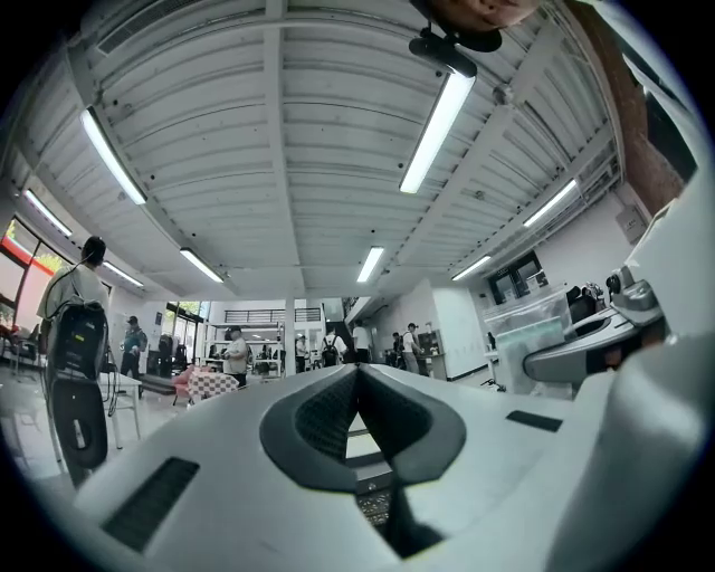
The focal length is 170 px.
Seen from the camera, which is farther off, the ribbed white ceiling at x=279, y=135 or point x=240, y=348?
point x=240, y=348
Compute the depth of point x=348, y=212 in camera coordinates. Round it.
2.3 metres
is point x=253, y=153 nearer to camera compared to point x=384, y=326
yes
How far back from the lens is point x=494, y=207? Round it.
2.3 metres
